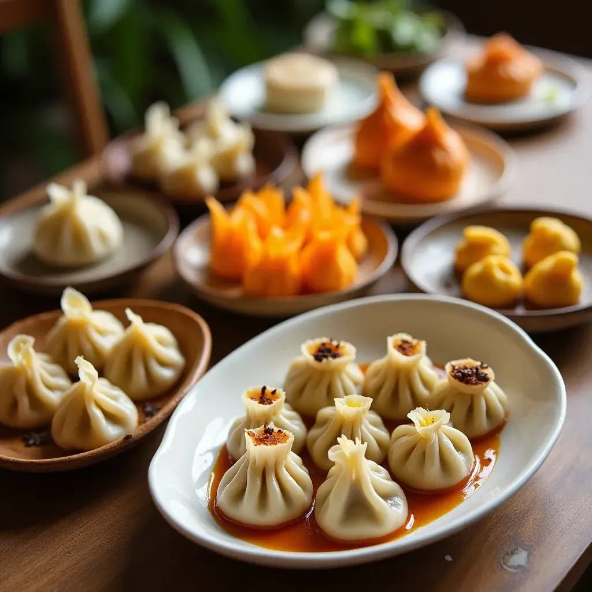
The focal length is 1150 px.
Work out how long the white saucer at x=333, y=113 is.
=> The true length of the white saucer at x=333, y=113, not its pixel size, is 0.148 m.
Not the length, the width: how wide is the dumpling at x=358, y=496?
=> The span of the dumpling at x=358, y=496 from edge to edge is 0.049 m.
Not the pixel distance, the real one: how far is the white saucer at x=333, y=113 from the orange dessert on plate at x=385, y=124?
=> The distance of the white saucer at x=333, y=113 from the orange dessert on plate at x=385, y=124 is about 0.123 m.
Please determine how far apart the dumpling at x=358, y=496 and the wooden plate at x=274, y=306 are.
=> The direct distance between the dumpling at x=358, y=496 and the wooden plate at x=274, y=306 works out to 0.199 m.
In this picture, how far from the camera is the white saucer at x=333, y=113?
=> From the lens, the white saucer at x=333, y=113 is about 1.095 m away.
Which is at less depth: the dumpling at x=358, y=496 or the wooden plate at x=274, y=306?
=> Of the two, the dumpling at x=358, y=496 and the wooden plate at x=274, y=306, the one nearest the camera is the dumpling.
